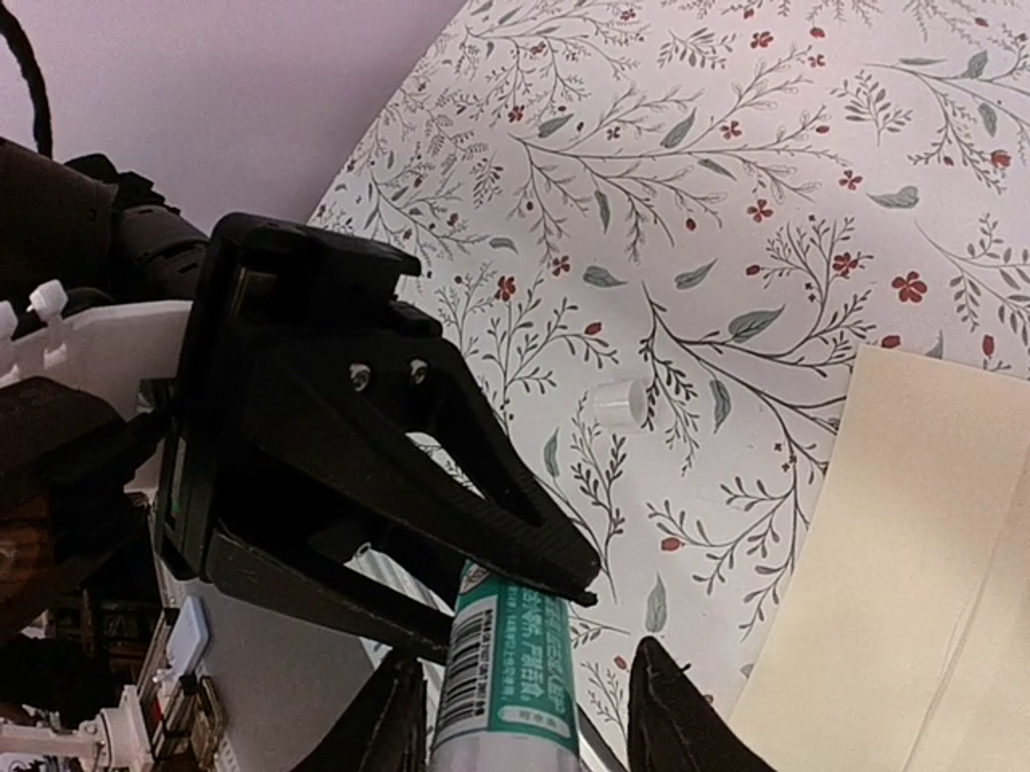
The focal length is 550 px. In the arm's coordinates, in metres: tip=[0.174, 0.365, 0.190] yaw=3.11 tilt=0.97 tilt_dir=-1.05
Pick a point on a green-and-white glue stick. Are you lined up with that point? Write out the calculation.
Green-and-white glue stick: at (506, 719)
Going straight down, the gripper lands at: (524, 664)
Offset right in the picture ≈ 0.015 m (measured parallel to the ground, though from here the point appears left of the landing spot)
Offset up in the picture ≈ -0.004 m
Picture right, in the arm's axes = (cos(yaw), sin(yaw)) = (cos(3.11), sin(3.11)) = (-1.000, 0.032)
Picture up, in the arm's axes = (-sin(yaw), cos(yaw)) = (-0.032, -1.000)
Move = offset right × picture right + offset up × picture up = 0.015 × (-1.000, 0.032) + (-0.004) × (-0.032, -1.000) = (-0.015, 0.004) m
Goal = tip + move = (0.174, 0.365) + (-0.015, 0.004) = (0.159, 0.369) m
Length of the move = √((-0.015)² + 0.004²) = 0.016 m
Lined up (within 0.02 m)? 0.016 < 0.02, so yes
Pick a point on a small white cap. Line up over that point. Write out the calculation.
Small white cap: at (620, 402)
Going straight down, the gripper lands at: (524, 664)
Offset right in the picture ≈ -0.057 m (measured parallel to the ground, though from here the point appears right of the landing spot)
Offset up in the picture ≈ 0.099 m
Picture right, in the arm's axes = (cos(yaw), sin(yaw)) = (cos(3.11), sin(3.11)) = (-1.000, 0.032)
Picture up, in the arm's axes = (-sin(yaw), cos(yaw)) = (-0.032, -1.000)
Move = offset right × picture right + offset up × picture up = -0.057 × (-1.000, 0.032) + 0.099 × (-0.032, -1.000) = (0.054, -0.101) m
Goal = tip + move = (0.174, 0.365) + (0.054, -0.101) = (0.228, 0.264) m
Length of the move = √(0.054² + (-0.101)²) = 0.115 m
Lined up to begin with (within 0.02 m)? 0.115 ≥ 0.02, so no
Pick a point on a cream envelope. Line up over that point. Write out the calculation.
Cream envelope: at (874, 679)
Going straight down, the gripper lands at: (524, 664)
Offset right in the picture ≈ 0.054 m
Offset up in the picture ≈ -0.048 m
Picture right, in the arm's axes = (cos(yaw), sin(yaw)) = (cos(3.11), sin(3.11)) = (-1.000, 0.032)
Picture up, in the arm's axes = (-sin(yaw), cos(yaw)) = (-0.032, -1.000)
Move = offset right × picture right + offset up × picture up = 0.054 × (-1.000, 0.032) + (-0.048) × (-0.032, -1.000) = (-0.052, 0.050) m
Goal = tip + move = (0.174, 0.365) + (-0.052, 0.050) = (0.122, 0.415) m
Length of the move = √((-0.052)² + 0.050²) = 0.072 m
Lined up to begin with (within 0.02 m)? 0.072 ≥ 0.02, so no
